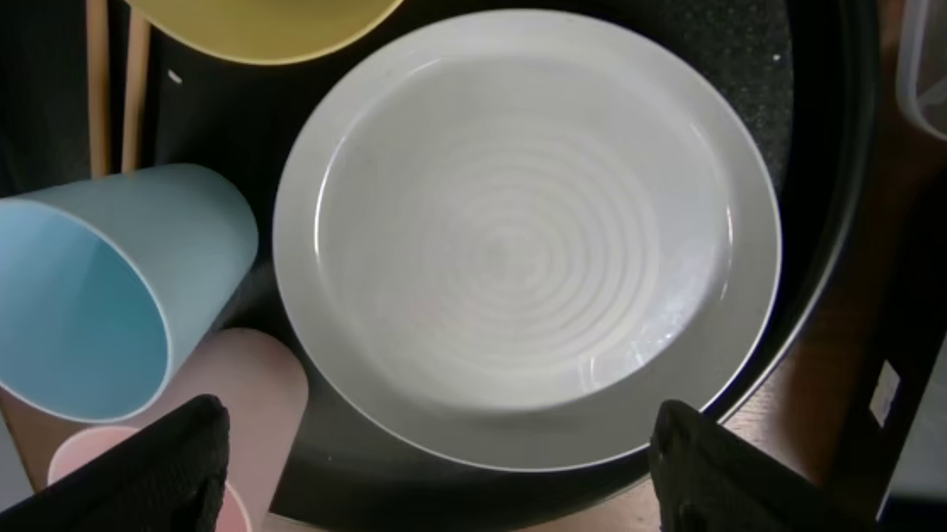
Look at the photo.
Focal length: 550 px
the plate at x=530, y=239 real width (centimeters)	18.5
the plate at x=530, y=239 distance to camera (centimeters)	22.1
